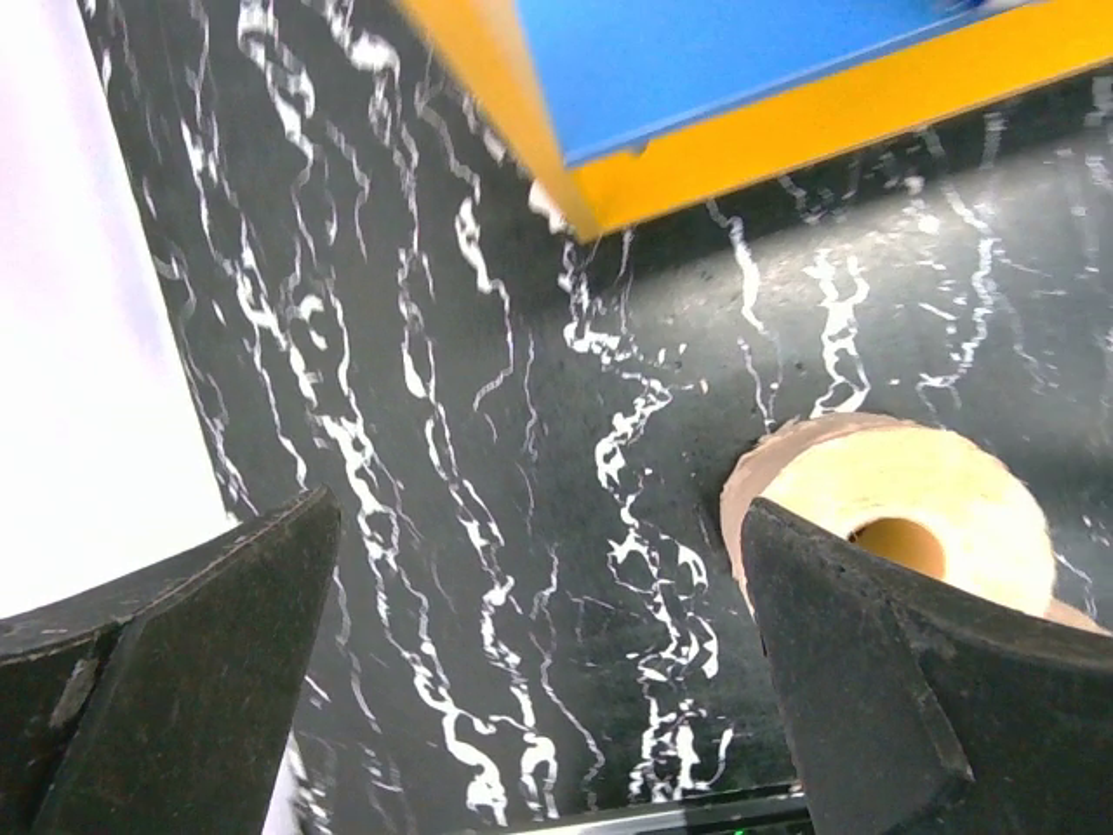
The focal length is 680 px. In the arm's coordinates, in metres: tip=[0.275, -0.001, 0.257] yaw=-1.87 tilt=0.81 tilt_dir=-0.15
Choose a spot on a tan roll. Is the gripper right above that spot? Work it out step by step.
Tan roll: at (926, 500)
Spot straight below the gripper: (608, 425)
Offset right in the picture ≈ 0.129 m
Offset up in the picture ≈ -0.018 m
Picture right, in the arm's axes = (cos(yaw), sin(yaw)) = (cos(-1.87), sin(-1.87)) = (-0.295, -0.956)
Picture up, in the arm's axes = (-sin(yaw), cos(yaw)) = (0.956, -0.295)
Move = offset right * picture right + offset up * picture up = 0.129 * (-0.295, -0.956) + (-0.018) * (0.956, -0.295) = (-0.055, -0.118) m
Target = tip + move = (0.275, -0.001) + (-0.055, -0.118) = (0.220, -0.119) m
Distance to move = sqrt((-0.055)^2 + (-0.118)^2) = 0.130 m
Lined up (within 0.02 m)? 0.130 >= 0.02, so no
